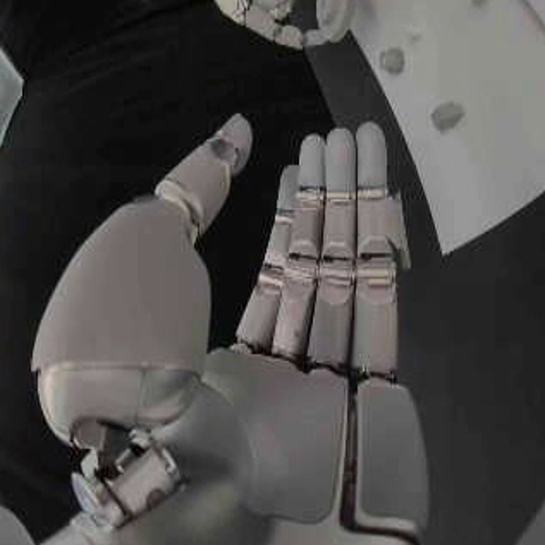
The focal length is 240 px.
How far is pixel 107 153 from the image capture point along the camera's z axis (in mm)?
729

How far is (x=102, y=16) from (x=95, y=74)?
15.42 inches

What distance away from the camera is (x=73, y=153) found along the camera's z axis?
2.364 feet

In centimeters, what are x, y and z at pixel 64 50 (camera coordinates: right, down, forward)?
(-137.1, -116.2, 83.5)

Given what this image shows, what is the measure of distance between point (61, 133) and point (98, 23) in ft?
2.36

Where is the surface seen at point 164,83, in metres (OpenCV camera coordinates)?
(-0.468, -0.672, 0.820)

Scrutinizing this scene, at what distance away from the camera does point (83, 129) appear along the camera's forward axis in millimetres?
750

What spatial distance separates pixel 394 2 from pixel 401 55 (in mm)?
58

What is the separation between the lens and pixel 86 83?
82.3 cm

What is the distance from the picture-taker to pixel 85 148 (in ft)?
2.39

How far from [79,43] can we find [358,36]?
70.25 inches

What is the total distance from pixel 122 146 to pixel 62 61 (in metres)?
1.12

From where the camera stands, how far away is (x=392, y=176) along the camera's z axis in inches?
10.43

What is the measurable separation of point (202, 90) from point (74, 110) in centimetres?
71.7

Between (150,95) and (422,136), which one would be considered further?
(150,95)

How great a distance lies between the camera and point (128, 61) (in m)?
0.86

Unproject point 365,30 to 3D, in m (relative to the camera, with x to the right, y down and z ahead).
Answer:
(0.131, -0.230, 0.219)

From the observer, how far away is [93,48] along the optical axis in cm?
89.2

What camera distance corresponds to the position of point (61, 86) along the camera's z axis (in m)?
0.82
